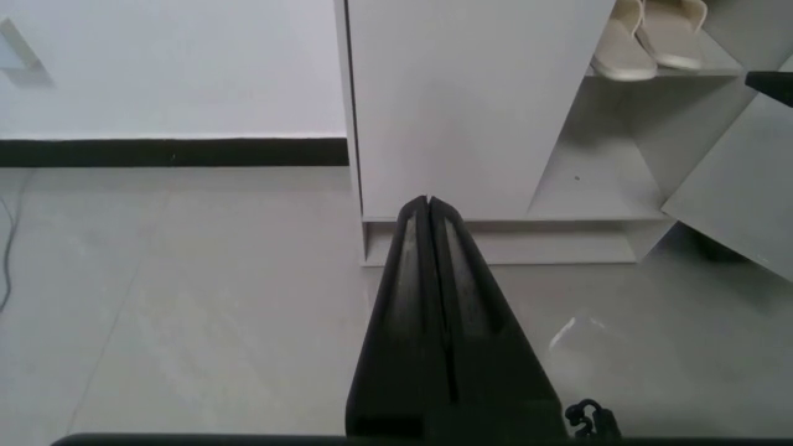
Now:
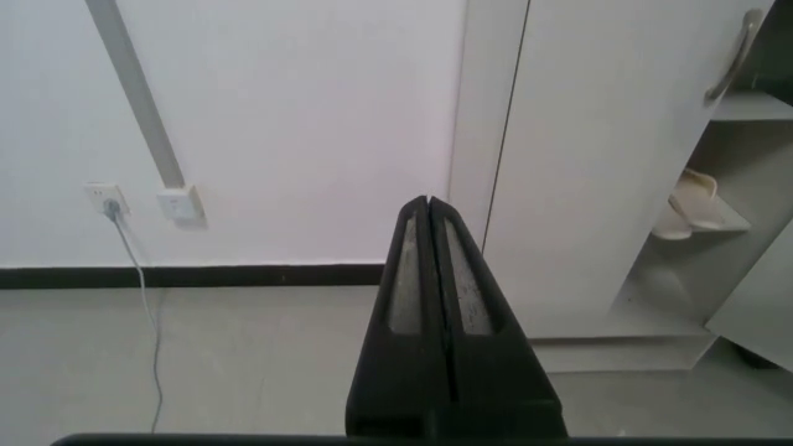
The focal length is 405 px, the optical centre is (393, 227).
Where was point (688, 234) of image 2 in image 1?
[651, 75]
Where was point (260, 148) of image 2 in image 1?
out of view
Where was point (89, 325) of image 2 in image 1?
out of view
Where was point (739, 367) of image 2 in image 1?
[700, 262]
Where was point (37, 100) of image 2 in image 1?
out of view
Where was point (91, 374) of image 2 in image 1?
out of view
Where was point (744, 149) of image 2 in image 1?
out of view
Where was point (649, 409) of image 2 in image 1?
[588, 306]
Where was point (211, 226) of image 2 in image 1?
[56, 83]
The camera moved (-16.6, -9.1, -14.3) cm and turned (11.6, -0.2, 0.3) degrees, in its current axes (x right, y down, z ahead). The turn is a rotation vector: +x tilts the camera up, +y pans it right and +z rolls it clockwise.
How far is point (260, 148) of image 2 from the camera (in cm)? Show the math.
Match in image 1: out of view, so can't triangulate
Estimated depth ≈ 71.6 cm
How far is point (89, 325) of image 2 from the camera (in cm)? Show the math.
Match in image 1: out of view, so can't triangulate
Estimated depth ≈ 84.4 cm
